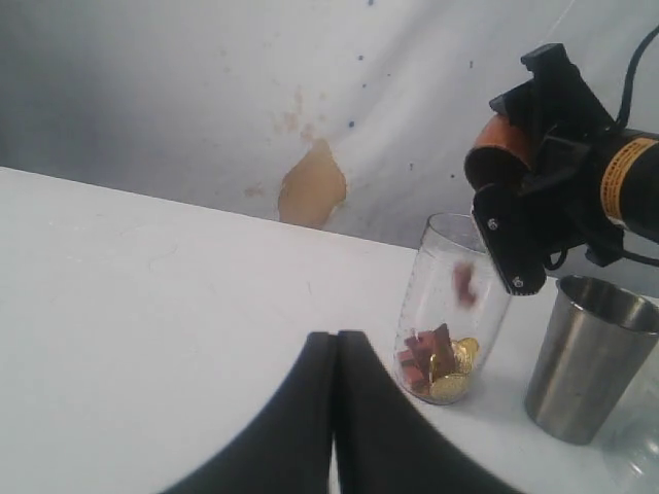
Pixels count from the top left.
Of the two, the spot at (382, 47) and the steel tumbler seen at (589, 355), the farther is the spot at (382, 47).
A string stretched from the measuring cup seen at (448, 310) to the steel tumbler seen at (589, 355) would measure 11 cm.
The distance from the camera to the spot at (133, 367) is 41 cm.
